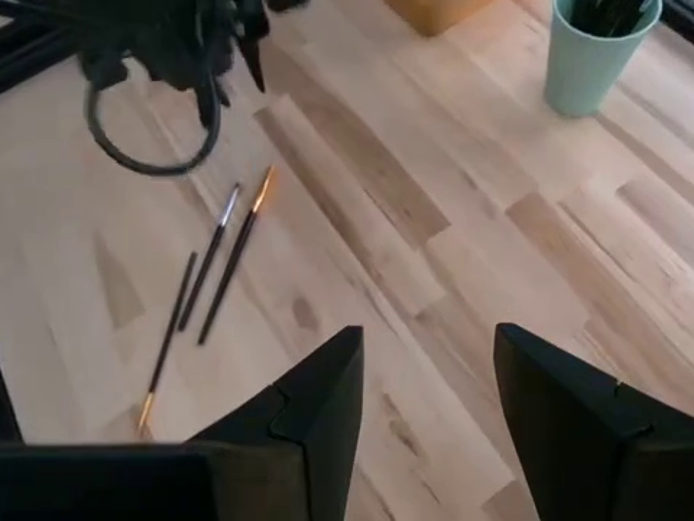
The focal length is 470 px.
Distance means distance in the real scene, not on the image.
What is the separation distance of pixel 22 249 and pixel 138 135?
0.526ft

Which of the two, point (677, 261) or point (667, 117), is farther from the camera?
point (667, 117)

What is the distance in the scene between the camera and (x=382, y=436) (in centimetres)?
36.0

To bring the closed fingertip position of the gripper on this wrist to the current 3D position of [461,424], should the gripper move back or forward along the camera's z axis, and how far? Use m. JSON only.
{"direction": "forward", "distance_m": 0.245}

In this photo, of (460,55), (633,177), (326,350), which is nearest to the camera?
(326,350)

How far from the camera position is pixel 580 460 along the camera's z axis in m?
0.07

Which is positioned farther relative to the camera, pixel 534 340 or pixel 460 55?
pixel 460 55

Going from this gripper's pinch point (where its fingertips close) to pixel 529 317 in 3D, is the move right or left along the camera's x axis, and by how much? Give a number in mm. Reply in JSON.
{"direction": "right", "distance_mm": 131}

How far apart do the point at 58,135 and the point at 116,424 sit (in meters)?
0.33

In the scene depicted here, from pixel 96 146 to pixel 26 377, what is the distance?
0.24m

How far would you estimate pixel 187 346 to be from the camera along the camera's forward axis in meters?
0.42

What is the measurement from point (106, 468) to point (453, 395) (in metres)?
0.35

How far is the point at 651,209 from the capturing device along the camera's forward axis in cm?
38.9

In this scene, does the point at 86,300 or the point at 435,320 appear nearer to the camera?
the point at 435,320

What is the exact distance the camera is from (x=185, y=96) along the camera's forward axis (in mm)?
531

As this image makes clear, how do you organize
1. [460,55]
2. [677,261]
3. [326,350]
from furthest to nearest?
[460,55]
[677,261]
[326,350]

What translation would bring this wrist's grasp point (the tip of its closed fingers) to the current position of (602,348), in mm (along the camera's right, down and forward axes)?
(183, 51, 247)

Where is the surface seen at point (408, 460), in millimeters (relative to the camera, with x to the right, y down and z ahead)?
(47, 152, 350)

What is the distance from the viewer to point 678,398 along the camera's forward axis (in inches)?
13.00

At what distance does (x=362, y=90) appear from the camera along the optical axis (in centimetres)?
49.4

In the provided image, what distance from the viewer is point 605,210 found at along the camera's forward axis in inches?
15.61

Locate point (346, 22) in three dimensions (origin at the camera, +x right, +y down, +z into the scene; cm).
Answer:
(0.0, -27.2, 53.5)

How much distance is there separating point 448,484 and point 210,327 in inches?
9.29

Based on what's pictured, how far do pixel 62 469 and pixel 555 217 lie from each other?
0.42 metres

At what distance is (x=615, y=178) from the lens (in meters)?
0.41

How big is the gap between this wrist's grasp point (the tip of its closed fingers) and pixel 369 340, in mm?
288

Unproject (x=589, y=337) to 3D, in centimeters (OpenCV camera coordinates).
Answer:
(19.5, 6.2, 35.9)
